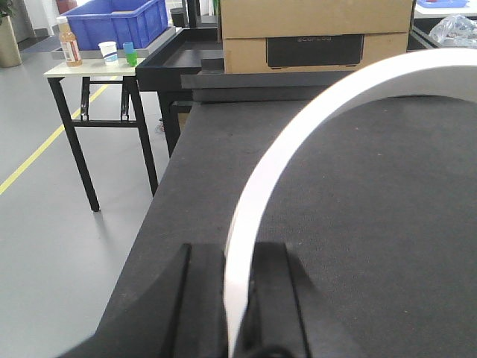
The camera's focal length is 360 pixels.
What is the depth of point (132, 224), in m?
1.738
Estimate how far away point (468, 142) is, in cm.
75.7
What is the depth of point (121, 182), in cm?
205.8
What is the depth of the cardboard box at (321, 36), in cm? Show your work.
Physical size ≈ 45.7 cm
Edge pixels: (223, 36), (408, 36)
Size in the image = 408 - 223 = 185 px
Depth = focal length * physical size / size in the image = 360 * 45.7 / 185 = 88.9 cm
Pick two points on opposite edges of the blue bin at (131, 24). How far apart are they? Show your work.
Physical size ≈ 45.4 cm
Edge pixels: (70, 26), (167, 23)
Size in the image = sqrt((167 - 70)^2 + (26 - 23)^2) = 97 px
